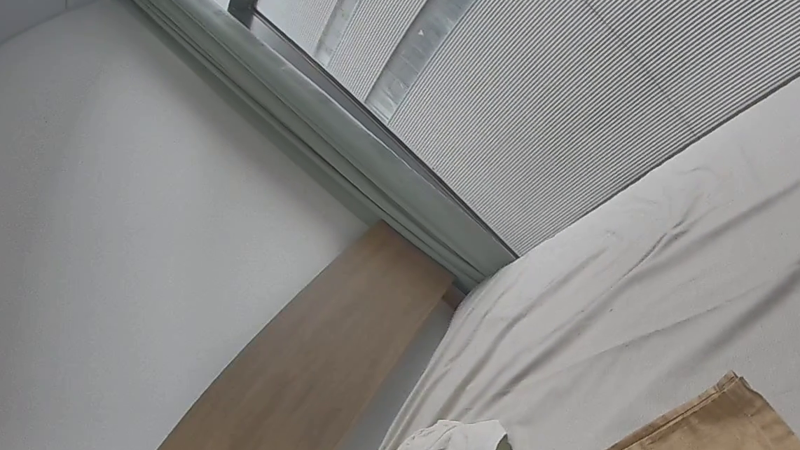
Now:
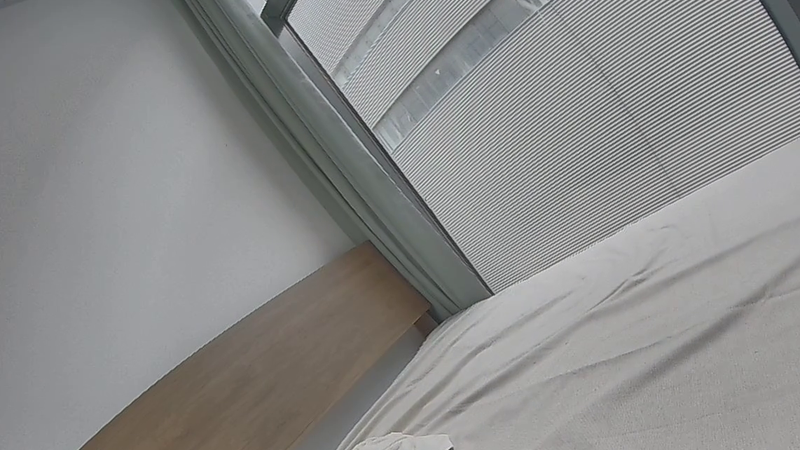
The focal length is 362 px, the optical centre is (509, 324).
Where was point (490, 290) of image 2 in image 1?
[513, 253]
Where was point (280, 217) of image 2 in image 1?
[286, 212]
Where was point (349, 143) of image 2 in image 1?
[344, 123]
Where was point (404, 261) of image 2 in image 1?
[420, 235]
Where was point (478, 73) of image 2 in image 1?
[468, 28]
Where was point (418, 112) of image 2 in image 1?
[408, 77]
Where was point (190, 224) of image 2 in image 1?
[196, 238]
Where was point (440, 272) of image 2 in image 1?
[460, 241]
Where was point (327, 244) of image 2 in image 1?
[340, 231]
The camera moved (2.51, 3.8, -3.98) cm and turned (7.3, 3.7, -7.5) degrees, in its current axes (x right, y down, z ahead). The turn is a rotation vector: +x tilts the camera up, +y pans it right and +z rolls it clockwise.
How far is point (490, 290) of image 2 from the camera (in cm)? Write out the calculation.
In image 1: (513, 253)
Lens distortion: small
Without the rotation = (513, 253) rotated by (-7.3, -3.7, 7.5) degrees = (496, 299)
Parallax in y = 299 − 290 = 9 px, too small to triangulate
Depth by eye ≈ 143.8 cm
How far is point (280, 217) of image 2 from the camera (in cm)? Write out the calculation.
In image 1: (286, 212)
Lens distortion: too large to triangulate
Depth by eye ≈ 123.4 cm
